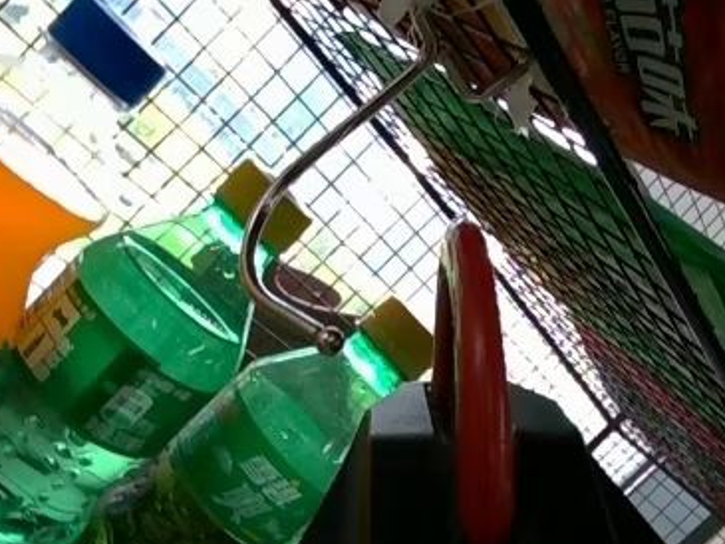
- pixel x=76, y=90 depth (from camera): 218 mm
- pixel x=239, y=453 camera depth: 267 mm
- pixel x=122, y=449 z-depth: 233 mm
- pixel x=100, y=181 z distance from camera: 229 mm
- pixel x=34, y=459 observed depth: 231 mm
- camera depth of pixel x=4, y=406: 231 mm
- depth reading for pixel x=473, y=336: 72 mm
